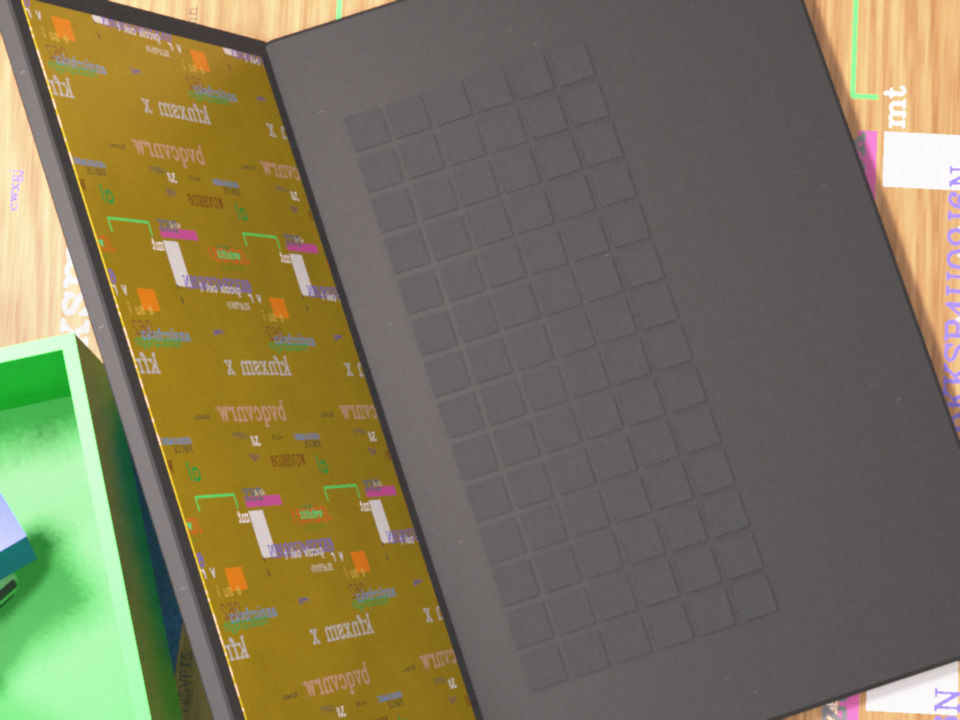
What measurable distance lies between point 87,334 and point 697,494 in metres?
0.28

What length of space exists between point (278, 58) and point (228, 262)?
0.15m

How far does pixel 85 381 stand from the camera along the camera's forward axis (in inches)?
42.93

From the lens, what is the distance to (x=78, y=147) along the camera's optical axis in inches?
40.23

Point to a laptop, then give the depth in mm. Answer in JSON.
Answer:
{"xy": [505, 356], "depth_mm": 1194}

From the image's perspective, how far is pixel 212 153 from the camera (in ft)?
3.69

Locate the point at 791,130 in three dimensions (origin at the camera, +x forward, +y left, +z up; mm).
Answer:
(1210, -137, 101)

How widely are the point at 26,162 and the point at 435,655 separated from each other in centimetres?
28.8

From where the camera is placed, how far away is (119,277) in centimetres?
101.5

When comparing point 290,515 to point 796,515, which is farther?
point 796,515

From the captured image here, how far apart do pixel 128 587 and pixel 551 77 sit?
302 millimetres

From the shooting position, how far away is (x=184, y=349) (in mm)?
1042

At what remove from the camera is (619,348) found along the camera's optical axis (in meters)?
1.20

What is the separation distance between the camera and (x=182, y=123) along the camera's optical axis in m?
1.11

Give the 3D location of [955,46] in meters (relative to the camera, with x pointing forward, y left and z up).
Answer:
(1.228, -0.212, 0.140)

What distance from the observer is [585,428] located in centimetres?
119.0
